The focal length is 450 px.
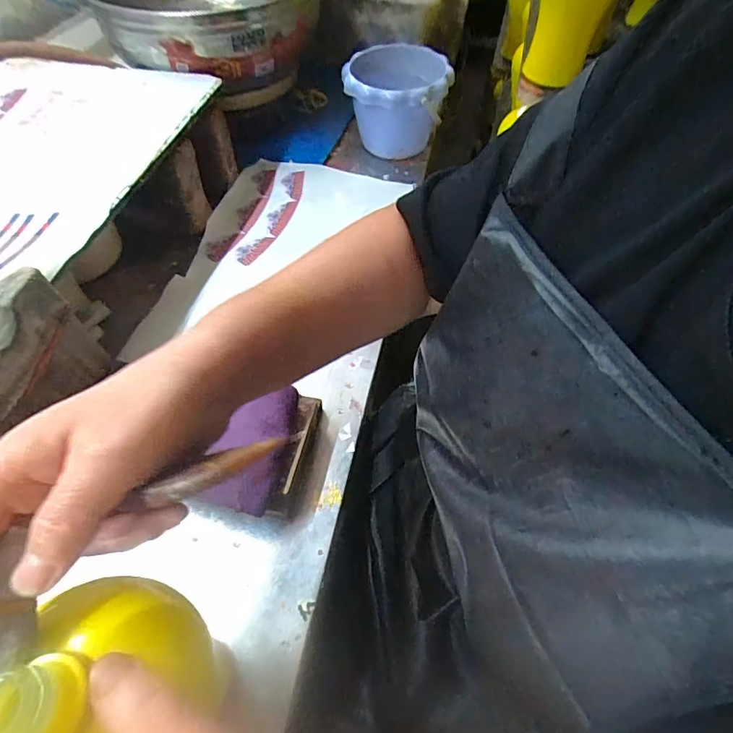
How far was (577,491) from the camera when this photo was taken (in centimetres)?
21.7

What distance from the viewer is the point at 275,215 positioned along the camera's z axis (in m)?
0.64

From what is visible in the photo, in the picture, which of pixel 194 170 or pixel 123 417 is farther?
pixel 194 170

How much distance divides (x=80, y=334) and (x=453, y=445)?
1.153ft

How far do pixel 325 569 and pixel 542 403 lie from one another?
0.25 m

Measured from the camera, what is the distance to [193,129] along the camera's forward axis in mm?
546

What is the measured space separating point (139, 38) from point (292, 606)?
2.209ft

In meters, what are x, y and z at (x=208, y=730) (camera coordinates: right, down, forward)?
(-0.062, 0.143, 0.175)

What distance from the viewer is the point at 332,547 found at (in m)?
0.39

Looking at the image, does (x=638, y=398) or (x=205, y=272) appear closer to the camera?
(x=638, y=398)

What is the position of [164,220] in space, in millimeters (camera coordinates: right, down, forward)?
(-249, -180, 550)

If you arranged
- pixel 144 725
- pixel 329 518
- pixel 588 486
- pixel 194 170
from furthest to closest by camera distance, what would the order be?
1. pixel 194 170
2. pixel 329 518
3. pixel 588 486
4. pixel 144 725

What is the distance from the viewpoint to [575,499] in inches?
8.56

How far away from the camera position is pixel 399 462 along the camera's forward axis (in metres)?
0.41

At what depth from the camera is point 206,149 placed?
0.59 meters

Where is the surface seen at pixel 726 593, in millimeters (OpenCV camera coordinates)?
(138, 87, 171)

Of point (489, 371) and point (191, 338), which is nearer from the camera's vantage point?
point (191, 338)

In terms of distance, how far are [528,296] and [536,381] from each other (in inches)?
1.71

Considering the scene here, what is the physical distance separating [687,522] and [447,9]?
1042 mm

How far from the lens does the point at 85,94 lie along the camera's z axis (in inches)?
22.00

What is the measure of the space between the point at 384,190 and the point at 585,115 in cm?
49.6

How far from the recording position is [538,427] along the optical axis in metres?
0.23

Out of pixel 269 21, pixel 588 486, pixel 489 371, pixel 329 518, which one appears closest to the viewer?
pixel 588 486
